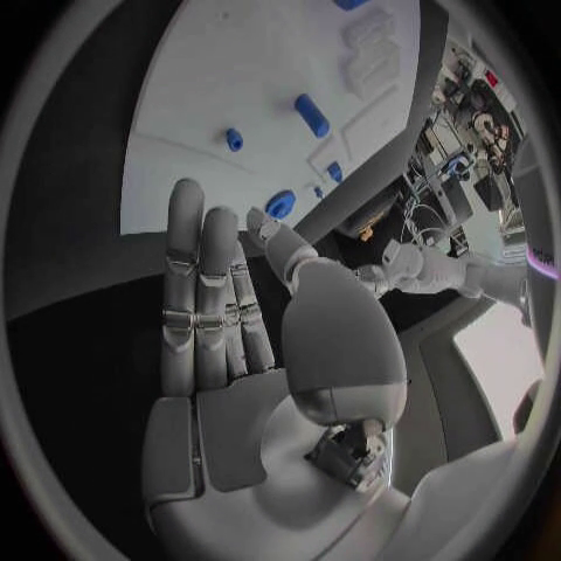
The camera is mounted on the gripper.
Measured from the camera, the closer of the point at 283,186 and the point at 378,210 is the point at 283,186.
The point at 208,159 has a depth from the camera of 127 mm.
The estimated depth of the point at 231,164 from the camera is 149 mm.
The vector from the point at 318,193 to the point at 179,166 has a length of 240 mm.
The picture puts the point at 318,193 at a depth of 276 mm.
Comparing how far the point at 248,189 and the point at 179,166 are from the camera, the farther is the point at 248,189.
